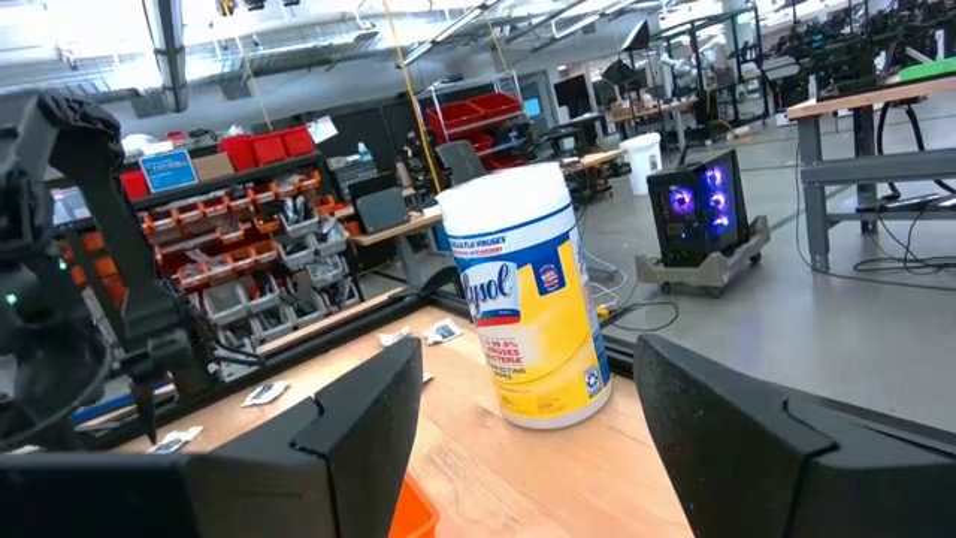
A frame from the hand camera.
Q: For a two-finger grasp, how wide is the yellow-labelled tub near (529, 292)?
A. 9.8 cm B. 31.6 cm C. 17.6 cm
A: A
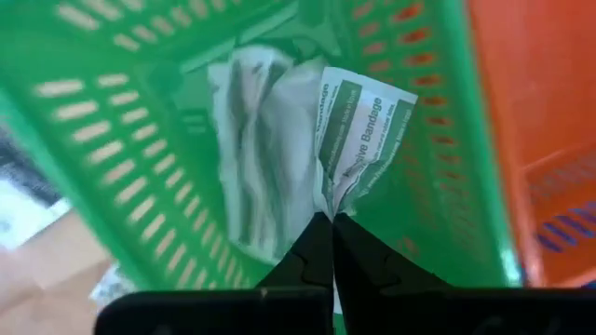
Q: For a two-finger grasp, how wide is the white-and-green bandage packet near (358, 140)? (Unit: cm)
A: 2.9 cm
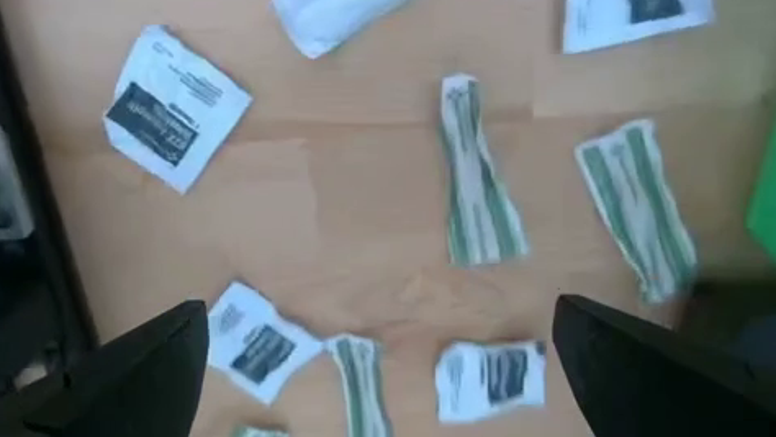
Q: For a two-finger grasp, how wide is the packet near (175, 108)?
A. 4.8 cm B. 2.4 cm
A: A
